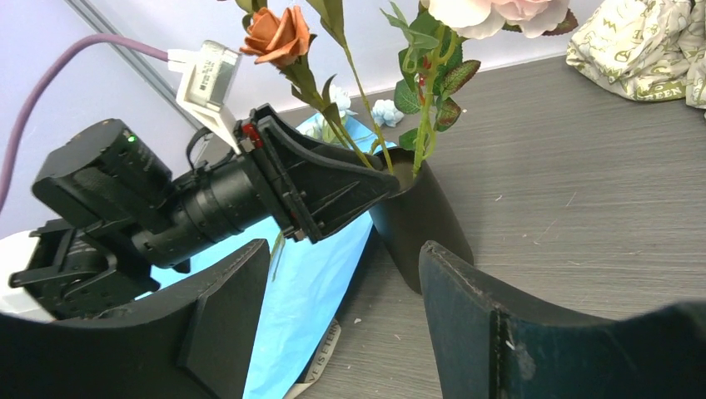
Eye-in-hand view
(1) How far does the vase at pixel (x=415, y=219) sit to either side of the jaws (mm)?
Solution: right: 71 millimetres
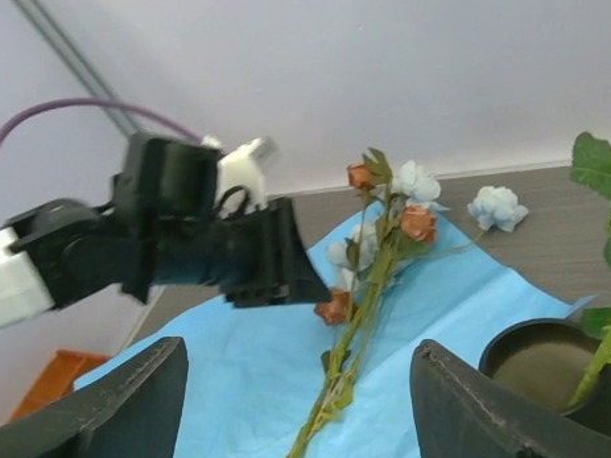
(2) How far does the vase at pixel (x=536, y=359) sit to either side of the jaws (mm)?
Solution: right: 144 millimetres
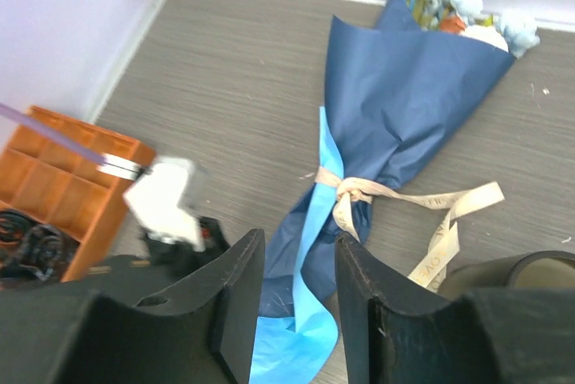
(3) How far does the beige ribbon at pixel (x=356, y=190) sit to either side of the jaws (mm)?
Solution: right: 68 millimetres
